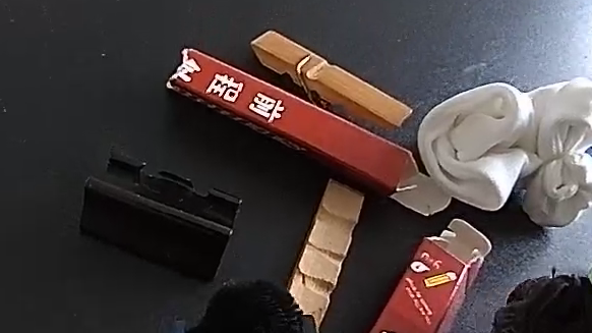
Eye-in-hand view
Moving the center of a region of interest from the wooden clip at 330,80 over to the black plastic clip at 158,213, is the horizontal move to the left or right?
Answer: Left
In the camera's image, would moving the black plastic clip at 158,213 straight to the right head it toward the wooden clip at 330,80?
Answer: Yes
